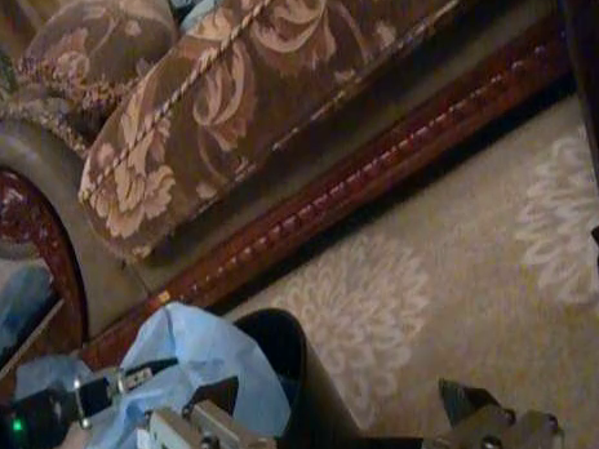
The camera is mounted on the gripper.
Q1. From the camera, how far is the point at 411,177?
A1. 99.1 centimetres

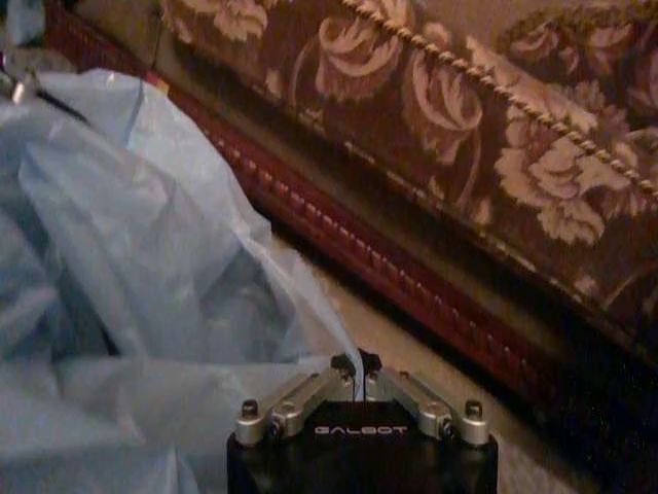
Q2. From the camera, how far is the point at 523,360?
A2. 69.0 centimetres

